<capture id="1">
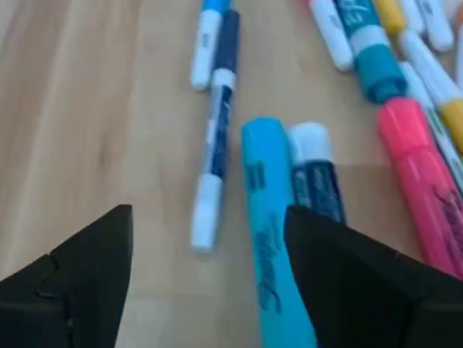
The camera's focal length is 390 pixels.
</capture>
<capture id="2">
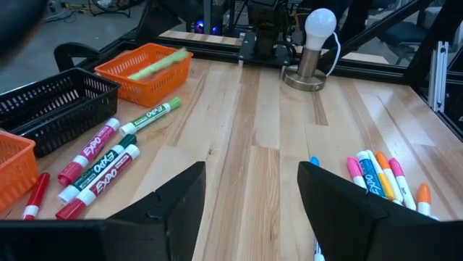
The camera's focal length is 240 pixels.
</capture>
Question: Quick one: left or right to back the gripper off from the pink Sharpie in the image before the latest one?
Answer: left

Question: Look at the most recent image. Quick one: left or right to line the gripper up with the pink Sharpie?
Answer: left

